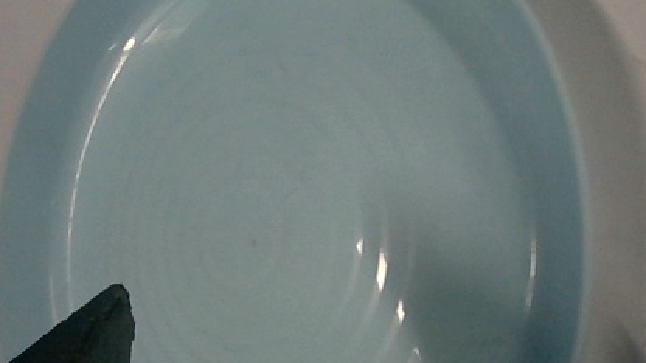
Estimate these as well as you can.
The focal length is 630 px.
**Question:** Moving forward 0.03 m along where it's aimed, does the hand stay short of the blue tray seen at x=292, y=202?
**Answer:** yes

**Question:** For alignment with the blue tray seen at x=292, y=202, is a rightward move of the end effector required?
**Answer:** no

